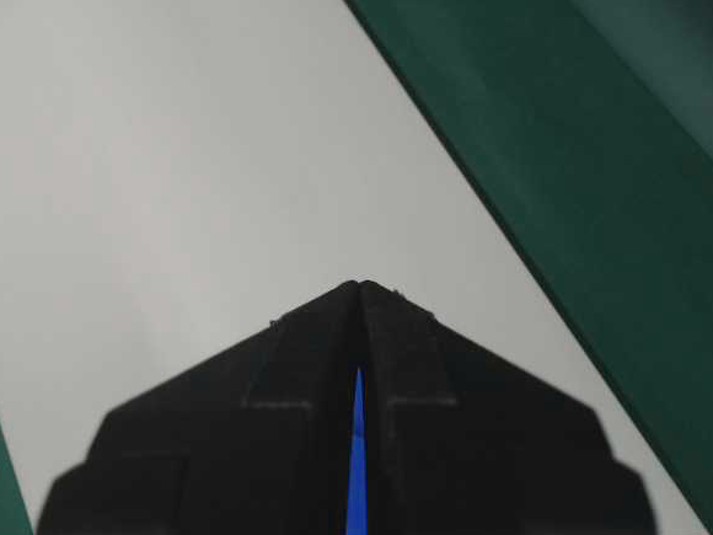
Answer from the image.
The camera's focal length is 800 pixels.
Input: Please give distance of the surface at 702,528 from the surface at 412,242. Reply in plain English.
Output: Around 16.3 centimeters, point to point.
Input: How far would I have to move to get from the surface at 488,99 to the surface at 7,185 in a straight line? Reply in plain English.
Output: Approximately 24.3 centimeters.
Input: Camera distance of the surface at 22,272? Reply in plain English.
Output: Around 37.0 centimeters.
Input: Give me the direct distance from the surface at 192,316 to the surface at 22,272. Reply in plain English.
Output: approx 8.6 centimeters
